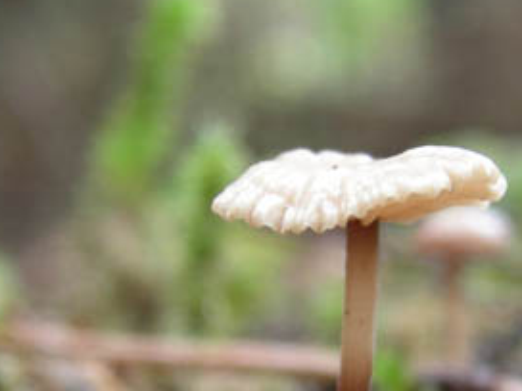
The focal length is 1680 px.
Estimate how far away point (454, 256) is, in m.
0.26
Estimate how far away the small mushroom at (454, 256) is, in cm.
27.0
